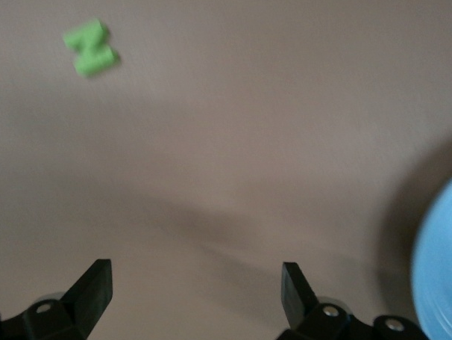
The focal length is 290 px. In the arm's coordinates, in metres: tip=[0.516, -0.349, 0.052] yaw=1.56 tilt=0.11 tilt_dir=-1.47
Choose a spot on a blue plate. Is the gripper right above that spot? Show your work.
Blue plate: at (432, 249)
Going straight down, the gripper lands at: (210, 240)
Gap right in the picture: about 0.152 m
Gap up in the picture: about 0.002 m
Picture right, in the arm's axes = (cos(yaw), sin(yaw)) = (cos(1.56), sin(1.56)) = (0.011, 1.000)
Picture up, in the arm's axes = (-sin(yaw), cos(yaw)) = (-1.000, 0.011)
Move = gap right * picture right + gap up * picture up = 0.152 * (0.011, 1.000) + 0.002 * (-1.000, 0.011) = (0.000, 0.152) m
Target = tip + move = (0.516, -0.349) + (0.000, 0.152) = (0.516, -0.197) m
Length of the move = sqrt(0.000^2 + 0.152^2) = 0.152 m
Lined up (within 0.02 m)? 0.152 >= 0.02, so no
